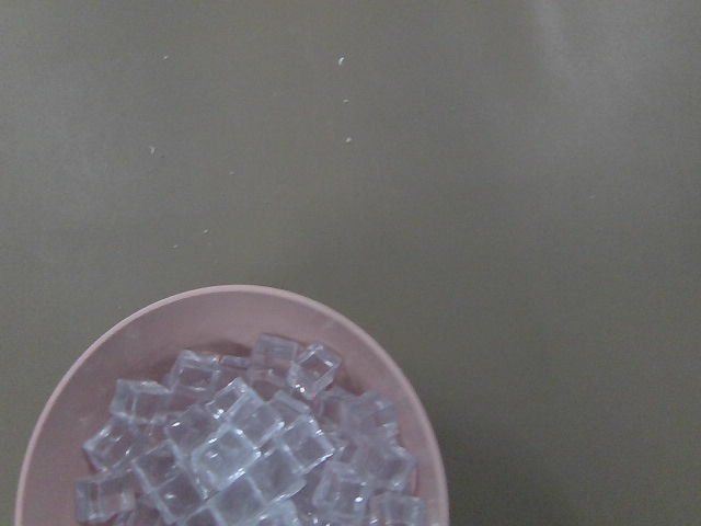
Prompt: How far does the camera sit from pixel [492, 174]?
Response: 36.5 cm or so.

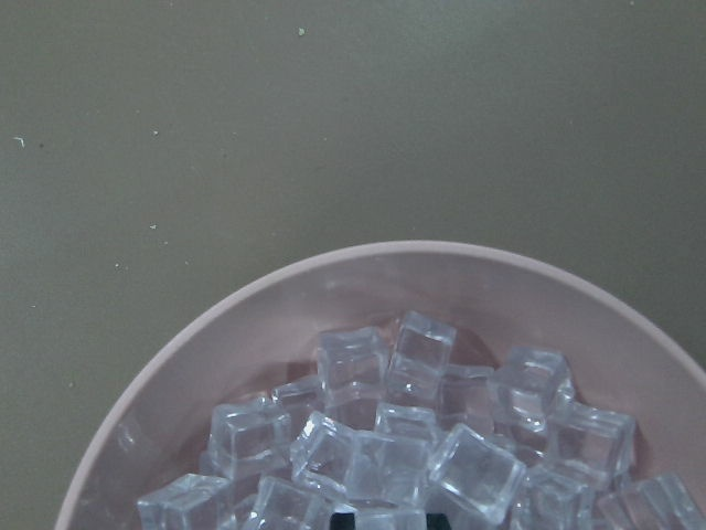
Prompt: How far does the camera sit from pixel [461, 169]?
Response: 25.7 cm or so.

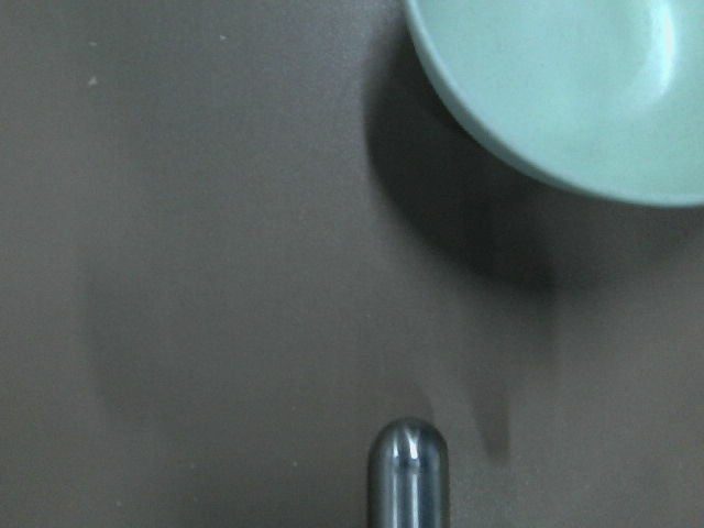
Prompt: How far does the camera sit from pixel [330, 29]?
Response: 17.6 cm or so.

